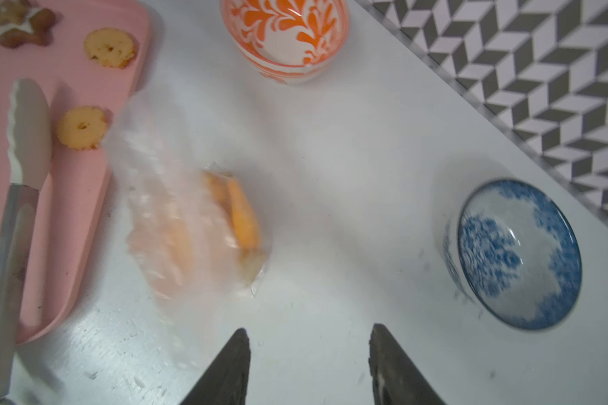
(1) left or right to line up w/ the brown star seen at (23, 27)?
Solution: left
(2) Along the approach axis only, how far from the fingertips to the brown star seen at (23, 27)? Give it in inches.
Solution: 8.2in
